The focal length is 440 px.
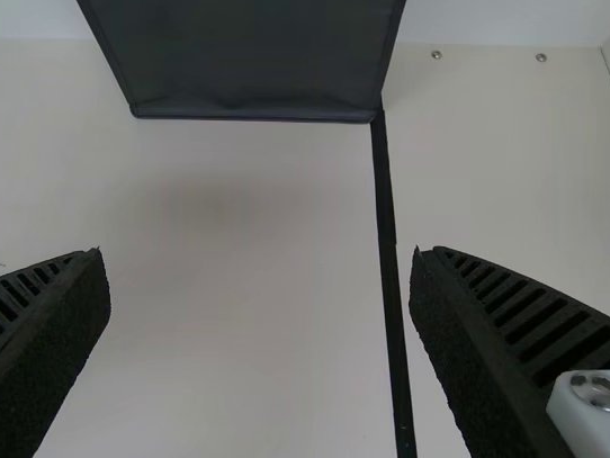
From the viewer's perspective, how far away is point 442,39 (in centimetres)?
59.5

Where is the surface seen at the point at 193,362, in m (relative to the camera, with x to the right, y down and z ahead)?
(-0.105, 0.126, 0.411)

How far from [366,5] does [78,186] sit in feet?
1.165

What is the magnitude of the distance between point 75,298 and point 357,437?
1.163 feet

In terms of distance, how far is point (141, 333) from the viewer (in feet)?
1.378

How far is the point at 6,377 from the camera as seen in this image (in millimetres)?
70

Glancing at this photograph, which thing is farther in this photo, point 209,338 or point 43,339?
point 209,338

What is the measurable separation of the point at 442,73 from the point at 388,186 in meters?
0.190

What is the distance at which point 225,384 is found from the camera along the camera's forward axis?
1.327 feet

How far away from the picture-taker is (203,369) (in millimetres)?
409

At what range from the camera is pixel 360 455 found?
0.385m

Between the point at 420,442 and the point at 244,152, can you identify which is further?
the point at 244,152

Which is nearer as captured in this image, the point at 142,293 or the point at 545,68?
the point at 142,293

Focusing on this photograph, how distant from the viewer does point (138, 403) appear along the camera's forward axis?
1.290ft

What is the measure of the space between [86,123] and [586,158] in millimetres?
598

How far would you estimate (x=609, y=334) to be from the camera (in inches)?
3.07

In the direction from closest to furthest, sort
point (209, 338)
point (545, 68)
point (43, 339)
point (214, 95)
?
1. point (43, 339)
2. point (209, 338)
3. point (214, 95)
4. point (545, 68)

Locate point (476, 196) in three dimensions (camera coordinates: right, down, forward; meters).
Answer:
(0.192, -0.036, 0.501)

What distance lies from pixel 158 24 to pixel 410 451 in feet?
1.485

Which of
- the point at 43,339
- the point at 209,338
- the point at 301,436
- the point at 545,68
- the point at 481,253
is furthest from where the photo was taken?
the point at 545,68

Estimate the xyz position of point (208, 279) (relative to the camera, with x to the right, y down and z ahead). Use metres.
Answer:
(-0.098, 0.051, 0.446)

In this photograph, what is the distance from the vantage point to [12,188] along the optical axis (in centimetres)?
48.0

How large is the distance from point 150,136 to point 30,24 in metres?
0.235
